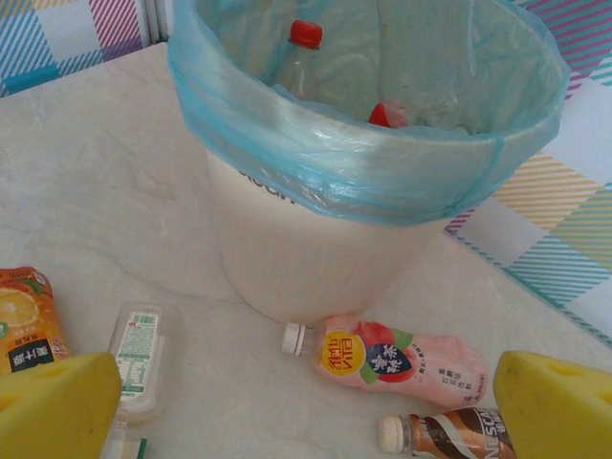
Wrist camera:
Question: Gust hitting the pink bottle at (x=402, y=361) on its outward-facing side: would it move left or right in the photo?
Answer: left

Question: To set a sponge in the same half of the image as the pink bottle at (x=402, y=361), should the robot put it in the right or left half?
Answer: right

